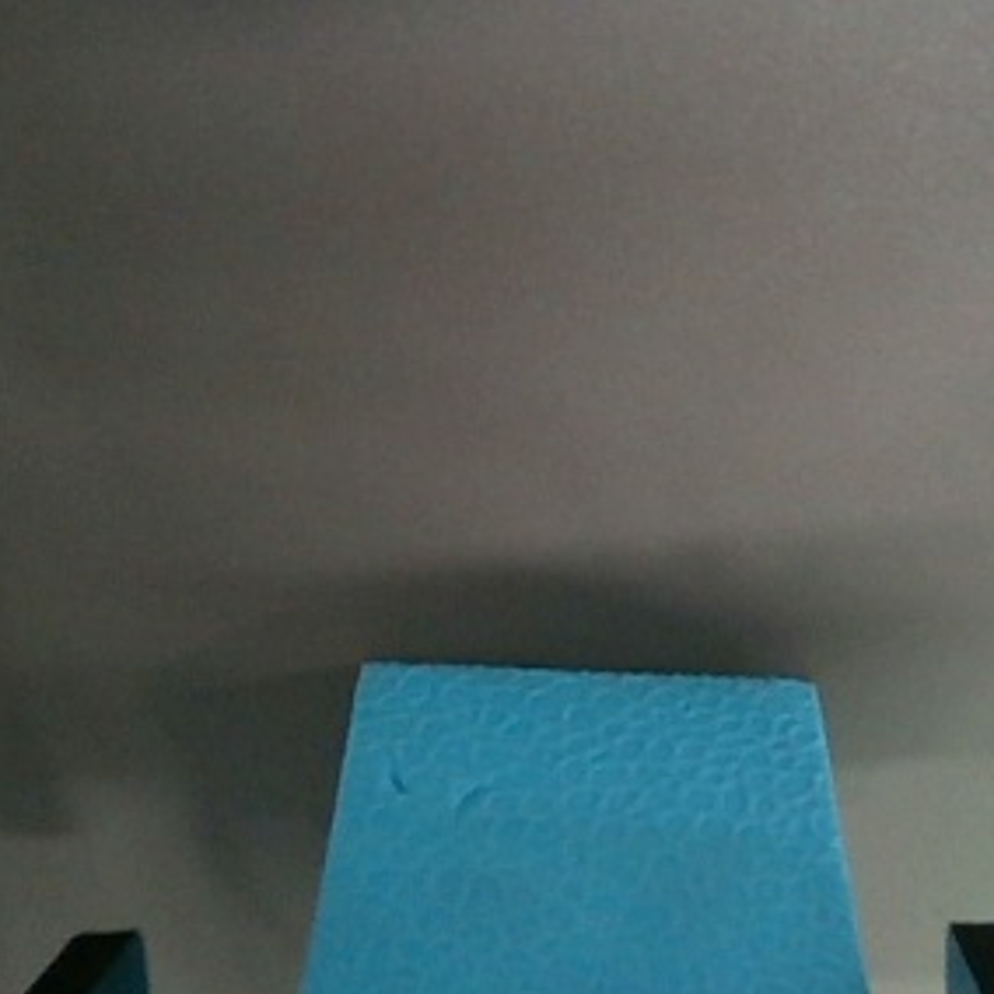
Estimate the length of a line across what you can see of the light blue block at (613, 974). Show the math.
True size ≈ 5.6 cm
Endpoints: (306, 974), (862, 974)
Apparent size = 862 - 306 = 556 px
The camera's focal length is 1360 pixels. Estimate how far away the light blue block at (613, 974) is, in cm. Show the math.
Depth = focal length · true size / apparent size = 1360 · 5.6 / 556 = 13.7 cm
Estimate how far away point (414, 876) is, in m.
0.143
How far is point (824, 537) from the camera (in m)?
0.160
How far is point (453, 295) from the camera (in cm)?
13.9
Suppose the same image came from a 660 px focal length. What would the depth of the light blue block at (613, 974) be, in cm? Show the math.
Depth = focal length · true size / apparent size = 660 · 5.6 / 556 = 6.6 cm
